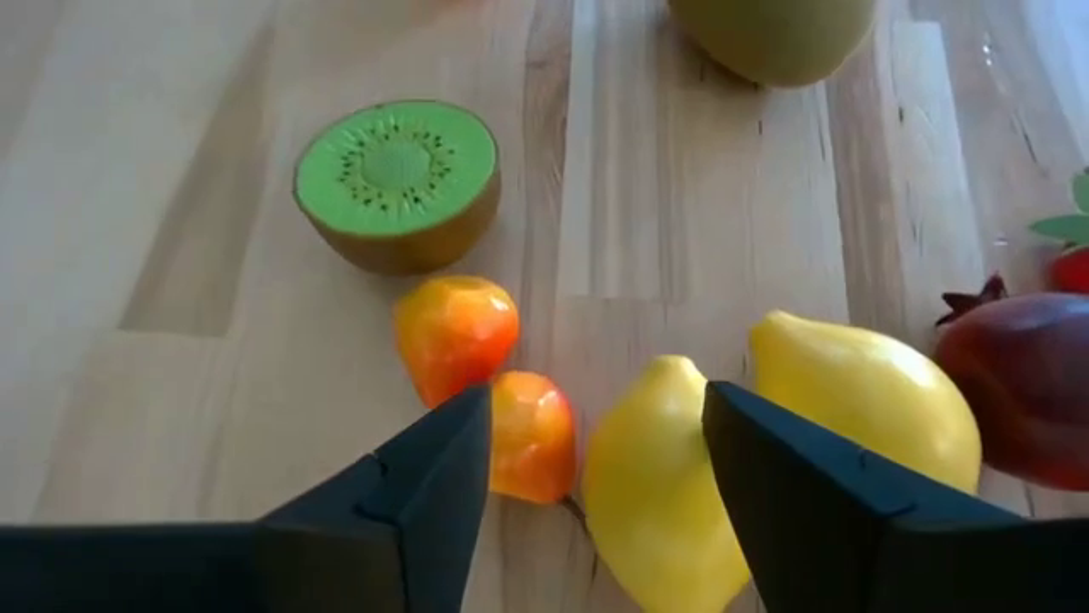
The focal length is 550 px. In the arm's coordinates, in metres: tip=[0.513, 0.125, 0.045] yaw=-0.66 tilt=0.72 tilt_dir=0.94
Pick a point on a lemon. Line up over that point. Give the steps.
Lemon: at (655, 486)
Spot straight below the gripper: (604, 415)
Gap right in the image ≈ 0.010 m
Gap up in the image ≈ -0.015 m
Image right, in the arm's axes = (cos(yaw), sin(yaw)) = (cos(-0.66), sin(-0.66)) = (0.790, -0.613)
Image up, in the arm's axes = (-sin(yaw), cos(yaw)) = (0.613, 0.790)
Move = gap right × image right + gap up × image up = 0.010 × (0.790, -0.613) + (-0.015) × (0.613, 0.790) = (-0.001, -0.018) m
New position = tip + move = (0.513, 0.125) + (-0.001, -0.018) = (0.512, 0.107) m
Distance to move = √((-0.001)² + (-0.018)²) = 0.018 m
Lined up to begin with (within 0.02 m)? 0.018 < 0.02, so yes
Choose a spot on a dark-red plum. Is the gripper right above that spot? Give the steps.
Dark-red plum: at (1030, 383)
Spot straight below the gripper: (604, 415)
Gap right in the image ≈ 0.096 m
Gap up in the image ≈ 0.007 m
Image right, in the arm's axes = (cos(yaw), sin(yaw)) = (cos(-0.66), sin(-0.66)) = (0.790, -0.613)
Image up, in the arm's axes = (-sin(yaw), cos(yaw)) = (0.613, 0.790)
Move = gap right × image right + gap up × image up = 0.096 × (0.790, -0.613) + 0.007 × (0.613, 0.790) = (0.080, -0.053) m
New position = tip + move = (0.513, 0.125) + (0.080, -0.053) = (0.593, 0.072) m
Distance to move = √(0.080² + (-0.053)²) = 0.096 m
Lined up (within 0.02 m)? 0.096 ≥ 0.02, so no
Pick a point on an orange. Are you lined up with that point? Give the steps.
Orange: at (531, 433)
Spot straight below the gripper: (604, 415)
Gap right in the image ≈ -0.017 m
Gap up in the image ≈ -0.003 m
Image right, in the arm's axes = (cos(yaw), sin(yaw)) = (cos(-0.66), sin(-0.66)) = (0.790, -0.613)
Image up, in the arm's axes = (-sin(yaw), cos(yaw)) = (0.613, 0.790)
Move = gap right × image right + gap up × image up = -0.017 × (0.790, -0.613) + (-0.003) × (0.613, 0.790) = (-0.015, 0.008) m
New position = tip + move = (0.513, 0.125) + (-0.015, 0.008) = (0.498, 0.133) m
Distance to move = √((-0.015)² + 0.008²) = 0.017 m
Lined up (within 0.02 m)? 0.017 < 0.02, so yes
